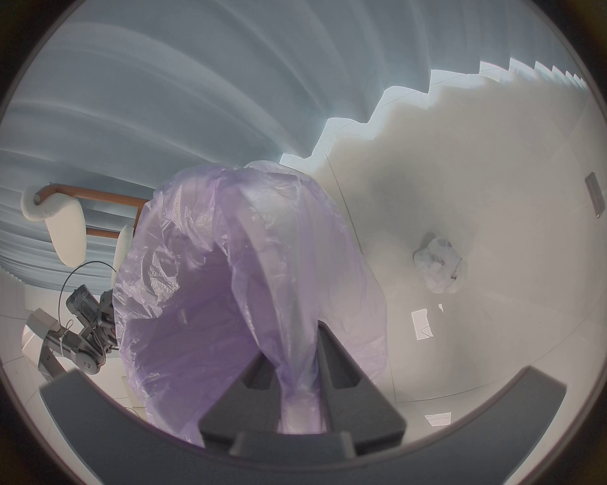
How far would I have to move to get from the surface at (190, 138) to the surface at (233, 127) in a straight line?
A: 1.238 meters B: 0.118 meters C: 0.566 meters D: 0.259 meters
B
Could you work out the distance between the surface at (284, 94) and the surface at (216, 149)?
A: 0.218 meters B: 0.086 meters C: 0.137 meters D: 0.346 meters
A
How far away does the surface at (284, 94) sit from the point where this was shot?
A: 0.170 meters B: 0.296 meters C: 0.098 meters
B
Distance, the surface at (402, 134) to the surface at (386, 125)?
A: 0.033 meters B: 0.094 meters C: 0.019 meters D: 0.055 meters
D
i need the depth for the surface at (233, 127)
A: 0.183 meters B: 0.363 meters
B
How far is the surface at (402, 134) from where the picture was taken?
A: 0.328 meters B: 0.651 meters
A
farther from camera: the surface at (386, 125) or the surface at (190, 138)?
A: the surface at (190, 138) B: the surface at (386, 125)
B
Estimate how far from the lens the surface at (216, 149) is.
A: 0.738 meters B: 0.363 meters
B
